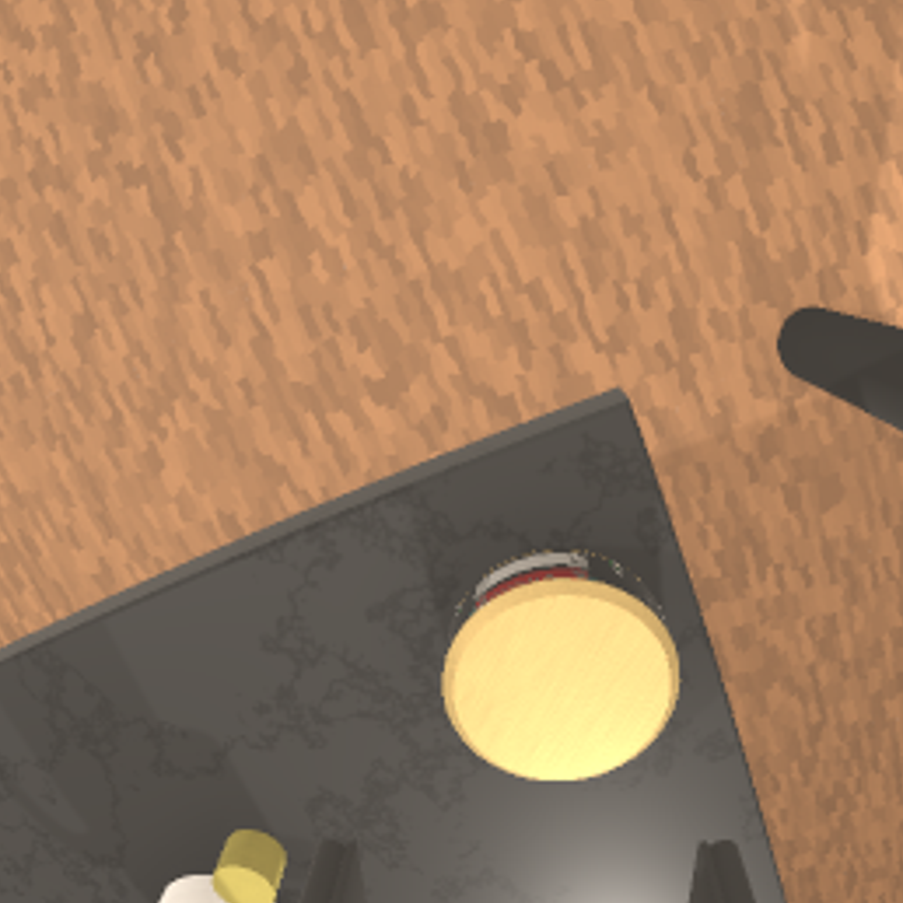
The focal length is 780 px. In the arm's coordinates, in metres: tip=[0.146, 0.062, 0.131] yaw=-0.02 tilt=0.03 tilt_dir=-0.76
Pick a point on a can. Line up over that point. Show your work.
Can: pixel (558, 666)
Going straight down, the gripper lands at: (518, 630)
Gap right in the image ≈ 0.013 m
Gap up in the image ≈ -0.015 m
Image right, in the arm's axes = (cos(yaw), sin(yaw)) = (cos(-0.02), sin(-0.02)) = (1.000, -0.020)
Image up, in the arm's axes = (-sin(yaw), cos(yaw)) = (0.020, 1.000)
Move = gap right * image right + gap up * image up = 0.013 * (1.000, -0.020) + (-0.015) * (0.020, 1.000) = (0.013, -0.015) m
Goal = tip + move = (0.146, 0.062) + (0.013, -0.015) = (0.159, 0.047) m
Distance to move = sqrt(0.013^2 + (-0.015)^2) = 0.01985 m
Lined up before moving (within 0.02 m)? 0.01985 < 0.02, so yes
